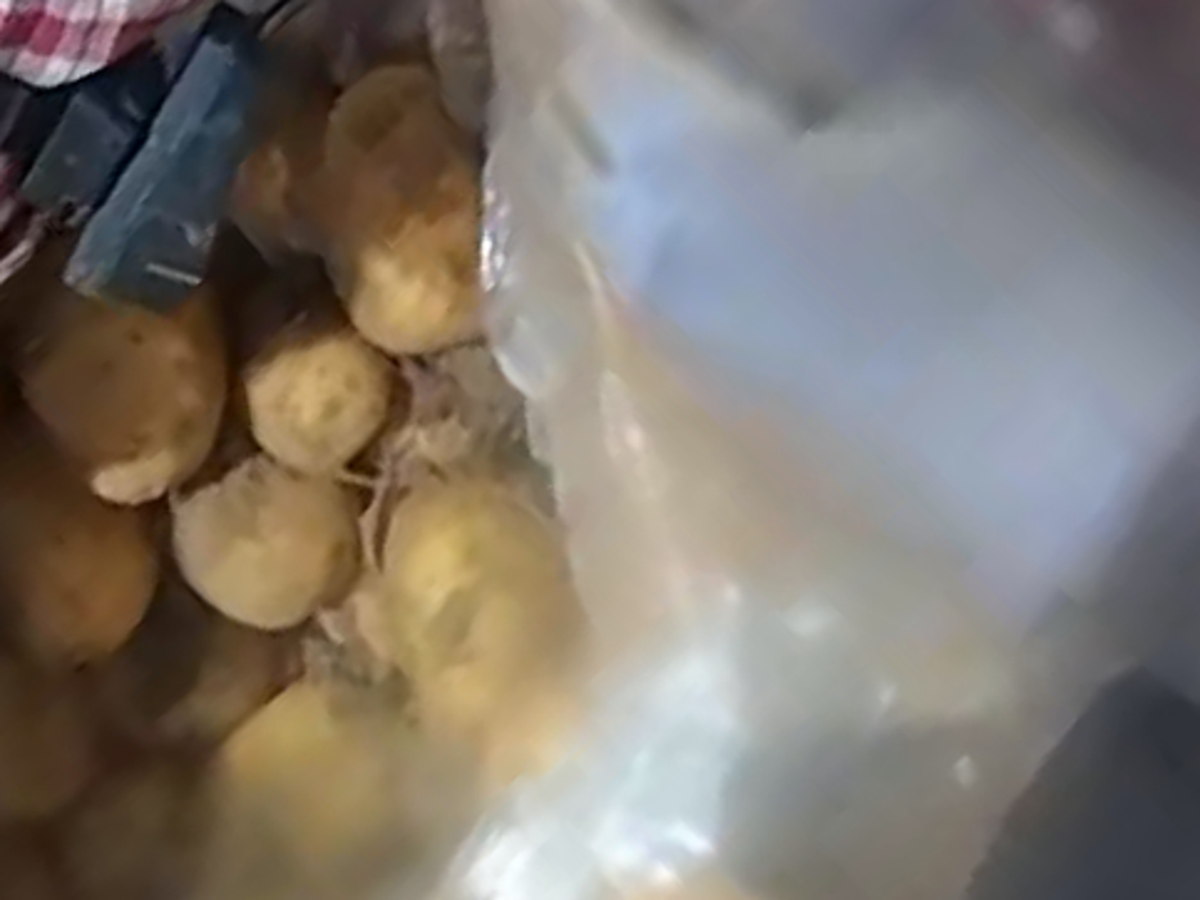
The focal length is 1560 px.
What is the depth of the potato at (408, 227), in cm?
53.4
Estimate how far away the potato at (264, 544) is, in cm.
56.3
